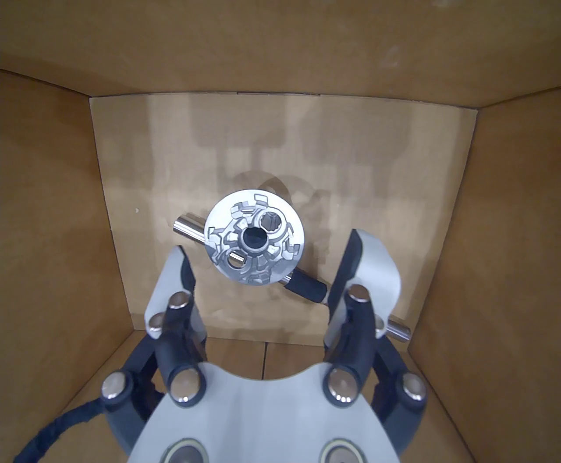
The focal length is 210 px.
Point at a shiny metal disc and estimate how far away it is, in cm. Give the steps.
Position in the image: (242, 251)
Endpoints: (254, 189), (254, 285)
Apparent span = 285 - 189 = 96 px
Physical span ≈ 5.7 cm
Distance = focal length · physical span / apparent span = 210 · 5.7 / 96 = 12.5 cm
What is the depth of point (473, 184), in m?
0.145
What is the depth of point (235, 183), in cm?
16.3
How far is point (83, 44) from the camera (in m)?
0.078
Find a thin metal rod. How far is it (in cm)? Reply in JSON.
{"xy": [187, 227], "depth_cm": 16.3}
